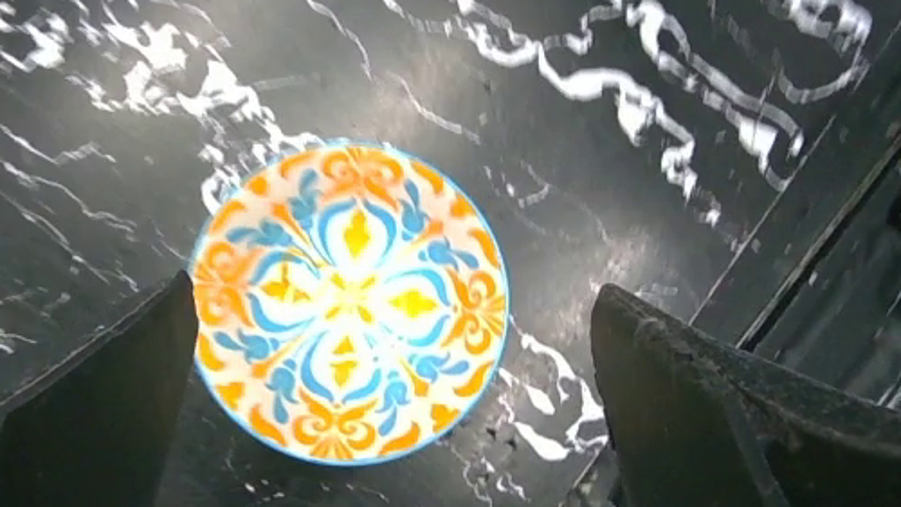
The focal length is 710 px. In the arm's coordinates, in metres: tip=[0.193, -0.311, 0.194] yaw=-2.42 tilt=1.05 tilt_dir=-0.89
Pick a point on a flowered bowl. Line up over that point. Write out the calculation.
Flowered bowl: pixel (348, 273)
Spot straight below the gripper: (368, 318)
Gap right in the image ≈ -0.010 m
Gap up in the image ≈ 0.019 m
Image right, in the arm's axes = (cos(yaw), sin(yaw)) = (cos(-2.42), sin(-2.42)) = (-0.751, -0.661)
Image up, in the arm's axes = (-sin(yaw), cos(yaw)) = (0.661, -0.751)
Move = gap right × image right + gap up × image up = -0.010 × (-0.751, -0.661) + 0.019 × (0.661, -0.751) = (0.020, -0.008) m
New position = tip + move = (0.193, -0.311) + (0.020, -0.008) = (0.213, -0.319) m
Length of the move = √(0.020² + (-0.008)²) = 0.022 m
Lined up to begin with (within 0.02 m)? 0.022 ≥ 0.02, so no
